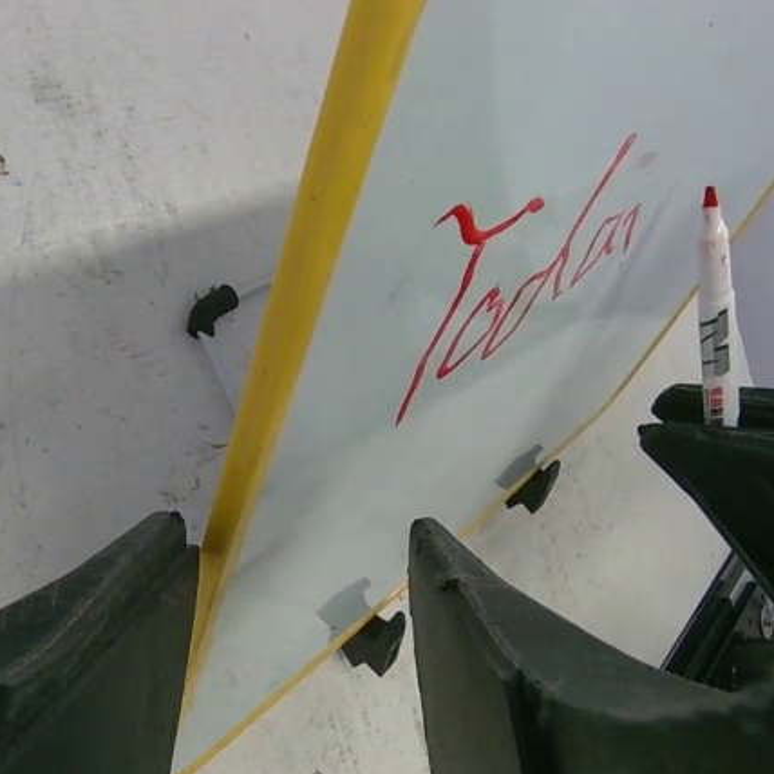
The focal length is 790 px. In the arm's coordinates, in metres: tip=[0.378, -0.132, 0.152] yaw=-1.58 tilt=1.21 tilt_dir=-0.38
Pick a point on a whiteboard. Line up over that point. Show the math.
Whiteboard: at (633, 102)
Going straight down, the gripper lands at: (276, 532)
Gap right in the picture ≈ 0.033 m
Gap up in the picture ≈ 0.078 m
Picture right, in the arm's axes = (cos(yaw), sin(yaw)) = (cos(-1.58), sin(-1.58)) = (-0.009, -1.000)
Picture up, in the arm's axes = (-sin(yaw), cos(yaw)) = (1.000, -0.009)
Move = gap right · picture right + gap up · picture up = 0.033 · (-0.009, -1.000) + 0.078 · (1.000, -0.009) = (0.078, -0.034) m
Target = tip + move = (0.378, -0.132) + (0.078, -0.034) = (0.456, -0.166) m
Distance to move = √(0.078² + (-0.034)²) = 0.085 m
Lined up already (within 0.02 m)? 0.085 ≥ 0.02, so no
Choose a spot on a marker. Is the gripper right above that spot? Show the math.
Marker: at (718, 304)
Going straight down, the gripper lands at: (276, 532)
Gap right in the picture ≈ 0.132 m
Gap up in the picture ≈ 0.070 m
Picture right, in the arm's axes = (cos(yaw), sin(yaw)) = (cos(-1.58), sin(-1.58)) = (-0.009, -1.000)
Picture up, in the arm's axes = (-sin(yaw), cos(yaw)) = (1.000, -0.009)
Move = gap right · picture right + gap up · picture up = 0.132 · (-0.009, -1.000) + 0.070 · (1.000, -0.009) = (0.069, -0.133) m
Target = tip + move = (0.378, -0.132) + (0.069, -0.133) = (0.447, -0.265) m
Distance to move = √(0.069² + (-0.133)²) = 0.150 m
Lined up (within 0.02 m)? 0.150 ≥ 0.02, so no
